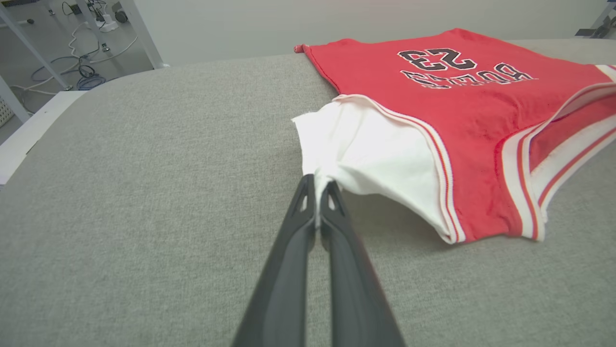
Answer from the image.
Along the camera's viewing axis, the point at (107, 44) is 49 inches out.
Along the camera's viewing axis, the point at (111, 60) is 45 inches out.
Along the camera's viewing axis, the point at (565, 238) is 6 inches out.
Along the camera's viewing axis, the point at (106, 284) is 6 inches out.
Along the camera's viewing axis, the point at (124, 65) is 44 inches out.
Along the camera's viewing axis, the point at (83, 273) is 6 inches out.
